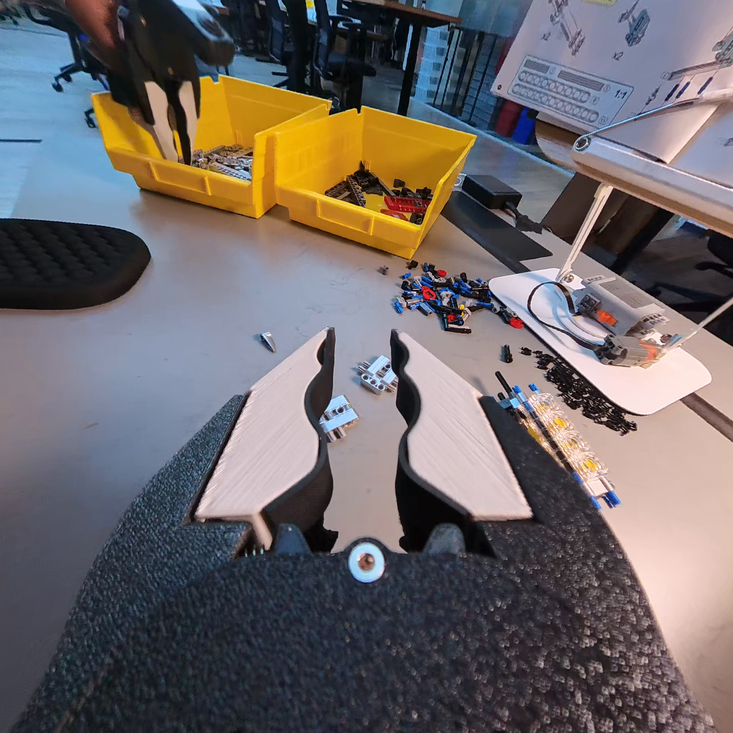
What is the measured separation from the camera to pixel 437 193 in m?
0.35

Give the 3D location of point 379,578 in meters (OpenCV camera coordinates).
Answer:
(0.002, 0.035, 0.051)

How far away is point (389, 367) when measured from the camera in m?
0.28

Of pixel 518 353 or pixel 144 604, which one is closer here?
pixel 144 604

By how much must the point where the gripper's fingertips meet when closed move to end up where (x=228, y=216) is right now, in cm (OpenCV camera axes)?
(-19.4, -19.6, 28.0)

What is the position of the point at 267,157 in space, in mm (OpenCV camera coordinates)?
(-129, -272, 401)

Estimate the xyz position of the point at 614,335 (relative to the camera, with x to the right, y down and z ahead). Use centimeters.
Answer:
(26.1, -3.3, 32.3)

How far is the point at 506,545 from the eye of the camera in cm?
5.8

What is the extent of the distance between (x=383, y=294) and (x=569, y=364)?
215 mm

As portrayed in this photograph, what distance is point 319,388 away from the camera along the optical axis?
10.2 cm

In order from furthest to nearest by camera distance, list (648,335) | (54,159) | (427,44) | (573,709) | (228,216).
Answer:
(427,44) → (54,159) → (228,216) → (648,335) → (573,709)

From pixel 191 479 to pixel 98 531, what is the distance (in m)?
0.17

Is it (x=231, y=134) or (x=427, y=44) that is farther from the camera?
(x=427, y=44)

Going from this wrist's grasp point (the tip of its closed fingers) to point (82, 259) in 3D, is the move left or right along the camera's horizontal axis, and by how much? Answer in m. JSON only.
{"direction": "left", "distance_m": 0.275}

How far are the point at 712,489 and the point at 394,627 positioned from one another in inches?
13.67

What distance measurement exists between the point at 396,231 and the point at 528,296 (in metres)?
0.18

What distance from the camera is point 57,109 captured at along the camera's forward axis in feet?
7.94

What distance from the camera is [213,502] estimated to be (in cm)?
6.5

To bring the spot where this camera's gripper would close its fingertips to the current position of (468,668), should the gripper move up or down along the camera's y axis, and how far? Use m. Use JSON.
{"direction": "down", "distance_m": 0.055}

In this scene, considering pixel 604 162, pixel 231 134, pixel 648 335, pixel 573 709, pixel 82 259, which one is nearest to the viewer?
pixel 573 709

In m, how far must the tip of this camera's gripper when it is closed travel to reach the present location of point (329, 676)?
0.12

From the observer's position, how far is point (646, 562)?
8.03 inches

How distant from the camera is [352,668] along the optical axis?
4.1 cm

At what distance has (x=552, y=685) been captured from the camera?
1.57 inches

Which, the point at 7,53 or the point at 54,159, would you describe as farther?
the point at 7,53

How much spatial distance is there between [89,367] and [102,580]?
0.26m

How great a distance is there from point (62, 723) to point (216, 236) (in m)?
0.44
